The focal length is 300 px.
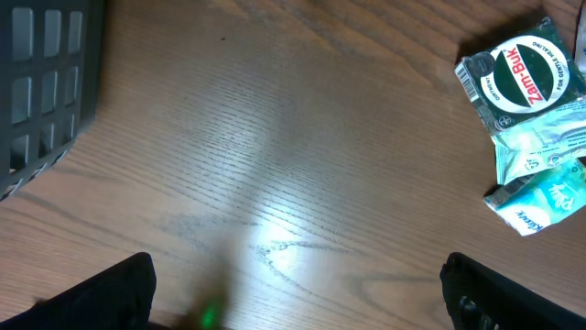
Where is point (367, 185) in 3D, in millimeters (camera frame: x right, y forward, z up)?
(70, 286, -19)

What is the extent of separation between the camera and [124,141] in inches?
10.77

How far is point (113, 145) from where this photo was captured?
275mm

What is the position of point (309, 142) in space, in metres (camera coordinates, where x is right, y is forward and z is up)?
(0.013, 0.270, 0.021)

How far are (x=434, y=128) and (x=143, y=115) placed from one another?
25.9 centimetres

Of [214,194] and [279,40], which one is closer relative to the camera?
[279,40]

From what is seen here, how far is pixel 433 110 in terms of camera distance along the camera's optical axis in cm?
25.6

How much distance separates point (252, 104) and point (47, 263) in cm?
30.3

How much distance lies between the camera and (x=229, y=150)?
0.901 ft

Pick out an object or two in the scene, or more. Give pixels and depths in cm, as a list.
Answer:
- teal packet [545, 198]: 25.3 cm
- Zam-Buk sachet [522, 82]: 21.3 cm

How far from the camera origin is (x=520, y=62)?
0.212 metres

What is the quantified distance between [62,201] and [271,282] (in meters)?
0.234

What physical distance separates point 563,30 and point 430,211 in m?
0.179

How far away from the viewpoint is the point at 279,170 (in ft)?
0.922

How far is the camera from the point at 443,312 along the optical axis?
1.147ft

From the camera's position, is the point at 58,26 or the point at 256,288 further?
the point at 256,288

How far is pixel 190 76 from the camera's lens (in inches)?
9.81
